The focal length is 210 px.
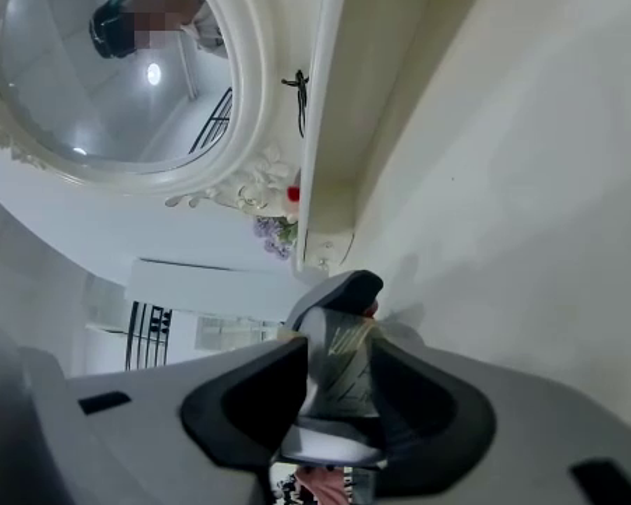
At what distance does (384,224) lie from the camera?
0.217m

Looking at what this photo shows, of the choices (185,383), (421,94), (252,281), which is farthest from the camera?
(252,281)

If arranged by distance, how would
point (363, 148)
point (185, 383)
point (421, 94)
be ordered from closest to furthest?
point (185, 383) < point (421, 94) < point (363, 148)

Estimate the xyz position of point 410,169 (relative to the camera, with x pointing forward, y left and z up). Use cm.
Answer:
(15.9, -8.0, 7.0)

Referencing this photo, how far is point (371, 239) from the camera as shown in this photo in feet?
0.840

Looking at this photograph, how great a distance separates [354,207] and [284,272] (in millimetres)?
837

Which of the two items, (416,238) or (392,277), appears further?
(392,277)

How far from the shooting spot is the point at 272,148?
0.972 feet

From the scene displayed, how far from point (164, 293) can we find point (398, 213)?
1.297 metres

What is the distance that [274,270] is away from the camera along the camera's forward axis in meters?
1.093

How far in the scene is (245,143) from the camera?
0.911 feet

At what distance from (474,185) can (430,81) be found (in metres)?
0.102

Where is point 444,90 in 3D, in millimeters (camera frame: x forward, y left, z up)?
(104, -85, 110)

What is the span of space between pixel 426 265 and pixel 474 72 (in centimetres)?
12.7

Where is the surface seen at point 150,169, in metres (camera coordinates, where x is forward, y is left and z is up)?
(0.382, 0.362, 0.172)

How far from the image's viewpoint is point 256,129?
251mm

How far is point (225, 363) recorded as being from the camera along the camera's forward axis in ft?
0.255

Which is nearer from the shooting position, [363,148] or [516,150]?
[516,150]

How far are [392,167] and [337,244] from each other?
0.167 m

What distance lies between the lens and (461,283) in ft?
0.328

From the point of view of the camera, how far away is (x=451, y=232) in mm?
110

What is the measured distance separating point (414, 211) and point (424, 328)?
8.9 centimetres

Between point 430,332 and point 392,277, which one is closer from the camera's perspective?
point 430,332
